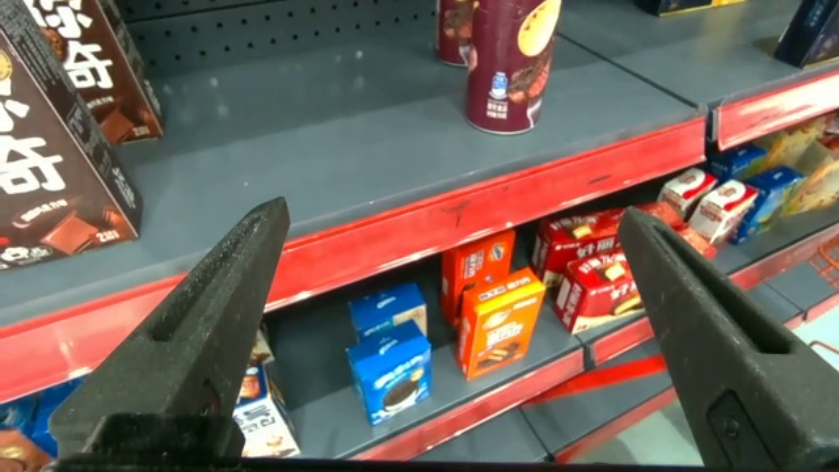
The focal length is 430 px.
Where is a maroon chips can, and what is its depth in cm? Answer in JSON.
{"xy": [71, 203], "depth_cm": 23.9}
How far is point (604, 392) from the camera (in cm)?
104.4
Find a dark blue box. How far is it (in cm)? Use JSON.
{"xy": [391, 355], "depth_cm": 53.3}
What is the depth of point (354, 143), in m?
0.353
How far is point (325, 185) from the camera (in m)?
0.312
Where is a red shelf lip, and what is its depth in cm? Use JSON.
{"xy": [758, 116], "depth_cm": 43.4}
